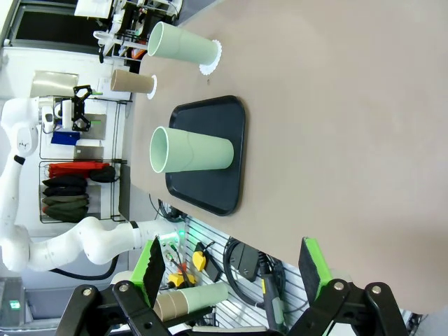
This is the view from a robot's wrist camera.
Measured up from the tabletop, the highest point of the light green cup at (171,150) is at 16.2 centimetres.
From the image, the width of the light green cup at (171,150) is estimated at 7.2 centimetres.
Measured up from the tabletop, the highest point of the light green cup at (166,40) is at 16.0 centimetres.
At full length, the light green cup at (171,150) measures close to 17.1 centimetres.
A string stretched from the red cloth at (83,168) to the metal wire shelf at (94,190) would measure 55.5 centimetres.
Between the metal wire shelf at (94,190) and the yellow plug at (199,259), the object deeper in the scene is the metal wire shelf.
